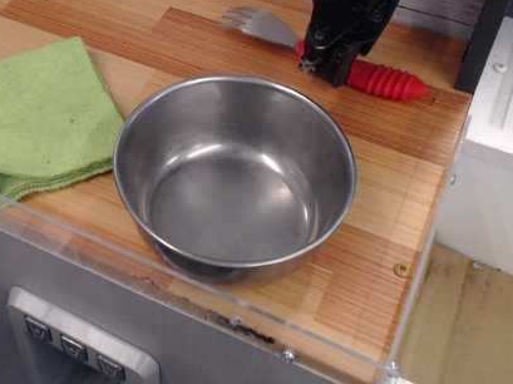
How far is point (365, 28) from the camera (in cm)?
47.3
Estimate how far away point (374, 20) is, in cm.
46.4
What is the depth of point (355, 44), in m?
0.424
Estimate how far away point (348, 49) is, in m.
0.421
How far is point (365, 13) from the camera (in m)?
0.417
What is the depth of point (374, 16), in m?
0.462
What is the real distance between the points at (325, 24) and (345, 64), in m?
0.034
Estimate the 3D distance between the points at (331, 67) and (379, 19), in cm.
4.2
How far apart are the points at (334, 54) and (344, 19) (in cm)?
2.5
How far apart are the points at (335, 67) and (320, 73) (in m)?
0.028
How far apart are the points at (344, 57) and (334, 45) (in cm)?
0.9
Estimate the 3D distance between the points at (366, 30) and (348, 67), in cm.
4.6
